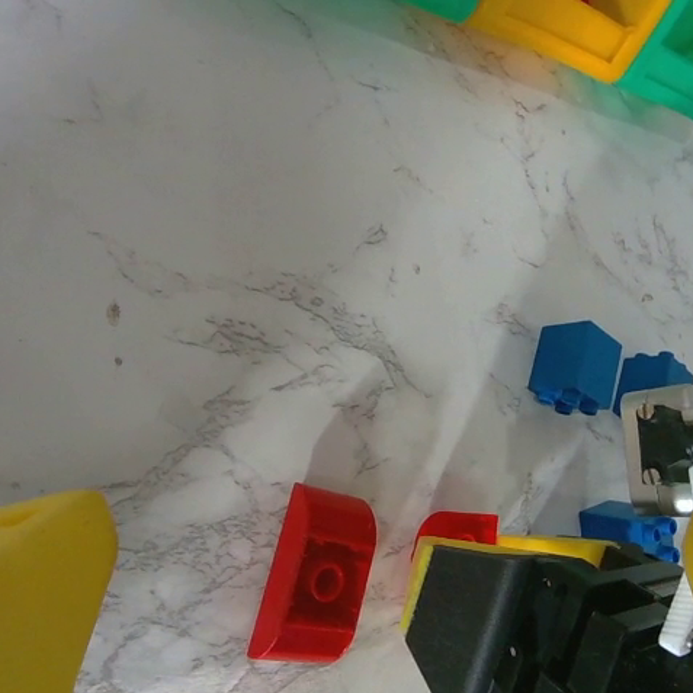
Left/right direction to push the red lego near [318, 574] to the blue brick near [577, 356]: right.
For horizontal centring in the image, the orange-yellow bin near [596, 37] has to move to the left.
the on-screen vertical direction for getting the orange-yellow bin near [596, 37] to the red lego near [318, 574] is down
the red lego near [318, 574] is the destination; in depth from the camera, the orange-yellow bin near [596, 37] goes closer
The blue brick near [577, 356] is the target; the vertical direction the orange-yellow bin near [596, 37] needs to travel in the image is down.
